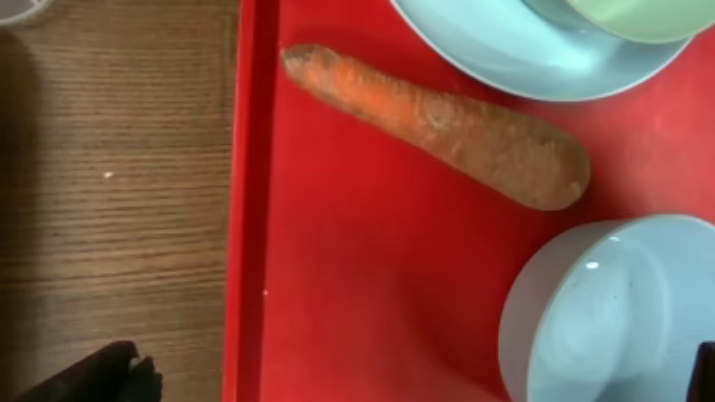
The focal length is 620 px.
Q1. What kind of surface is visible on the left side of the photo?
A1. A brown wood-grain surface.

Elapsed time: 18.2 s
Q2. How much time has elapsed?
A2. The elapsed time is 18.2 seconds.

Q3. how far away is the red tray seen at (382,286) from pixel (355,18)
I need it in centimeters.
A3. My estimate is 10.8 cm.

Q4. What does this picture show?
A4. A carrot lies among pale dishes on a red tray, which sits on a wood-grain surface, with dark gripper parts at the bottom edges.

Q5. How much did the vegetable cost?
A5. I can't tell its price from the photo.

